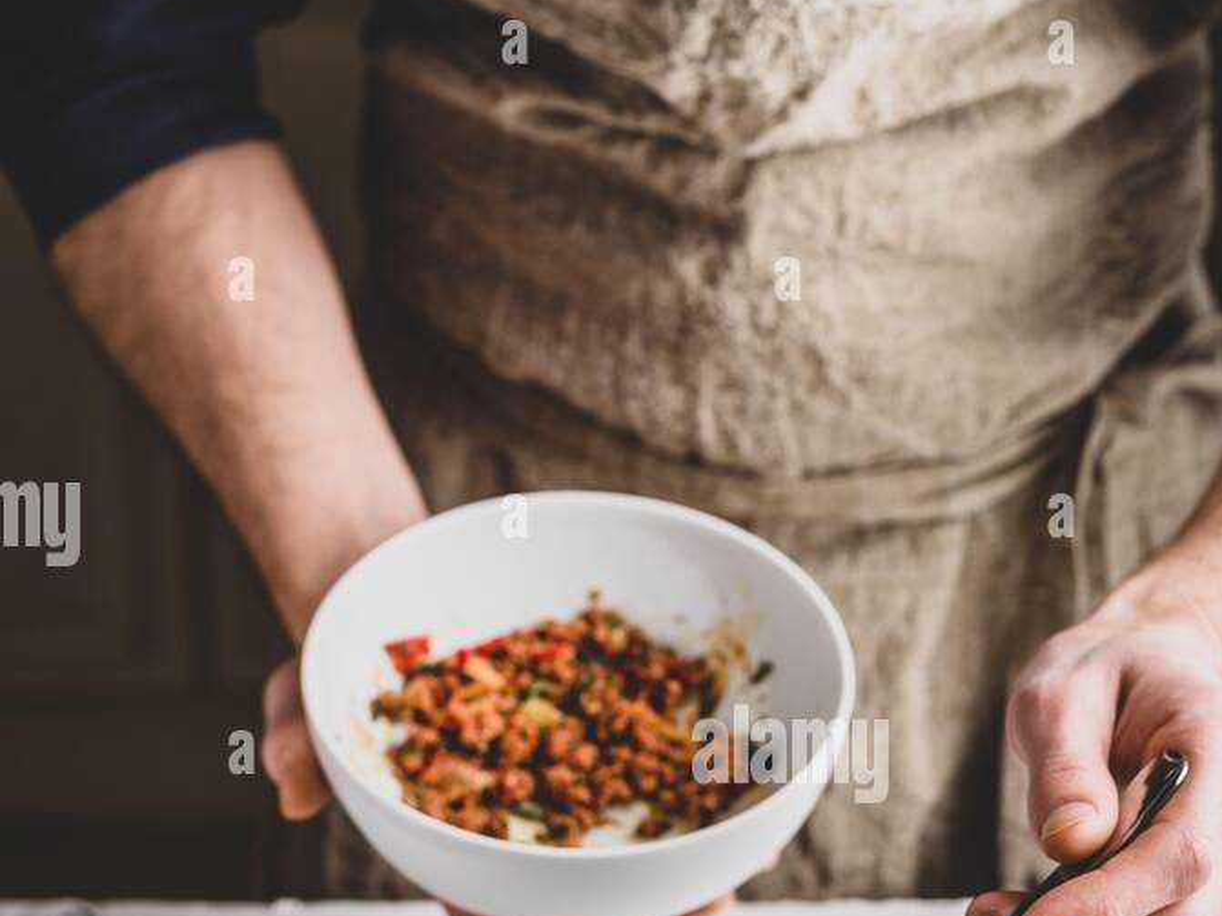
depth of the white ceramic bowl at (539, 585) (centimeters) = 116
